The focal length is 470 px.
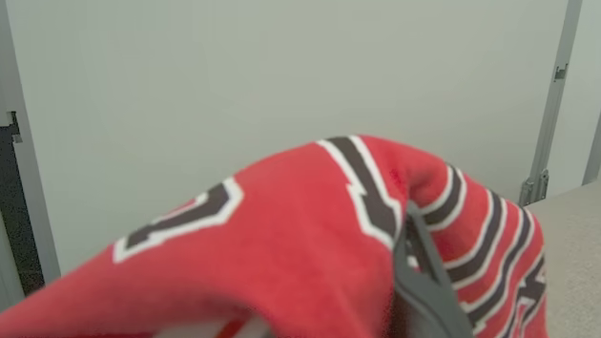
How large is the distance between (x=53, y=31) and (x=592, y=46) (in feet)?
3.091

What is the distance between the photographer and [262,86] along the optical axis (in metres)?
0.629

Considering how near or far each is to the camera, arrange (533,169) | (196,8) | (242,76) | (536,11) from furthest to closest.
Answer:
(533,169)
(536,11)
(242,76)
(196,8)

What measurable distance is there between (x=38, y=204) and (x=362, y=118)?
43.7 centimetres

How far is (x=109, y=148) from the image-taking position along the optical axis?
0.563 metres

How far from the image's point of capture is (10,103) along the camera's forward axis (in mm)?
503

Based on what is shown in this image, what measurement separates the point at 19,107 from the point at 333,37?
14.81 inches

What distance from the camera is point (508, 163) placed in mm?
1004

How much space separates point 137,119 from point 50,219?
0.145 meters

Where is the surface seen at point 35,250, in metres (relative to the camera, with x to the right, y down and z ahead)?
(-0.297, 0.093, 0.570)

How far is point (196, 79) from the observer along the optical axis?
584 millimetres

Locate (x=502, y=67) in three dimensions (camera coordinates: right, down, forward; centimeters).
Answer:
(39.4, -20.1, 87.3)

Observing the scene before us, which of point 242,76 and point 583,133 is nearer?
point 242,76

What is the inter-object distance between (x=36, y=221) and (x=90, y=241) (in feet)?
0.200

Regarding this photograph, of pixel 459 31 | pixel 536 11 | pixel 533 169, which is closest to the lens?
pixel 459 31

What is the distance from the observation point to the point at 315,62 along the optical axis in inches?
25.79

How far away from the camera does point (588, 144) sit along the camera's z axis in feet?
3.066

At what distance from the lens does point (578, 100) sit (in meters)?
0.948

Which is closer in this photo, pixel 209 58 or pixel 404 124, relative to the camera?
pixel 209 58

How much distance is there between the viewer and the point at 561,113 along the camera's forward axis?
1.008 meters

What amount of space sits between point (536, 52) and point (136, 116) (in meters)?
0.781

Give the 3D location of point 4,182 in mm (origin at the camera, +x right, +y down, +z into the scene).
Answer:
(-304, 15, 528)

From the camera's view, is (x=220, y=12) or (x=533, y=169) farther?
(x=533, y=169)
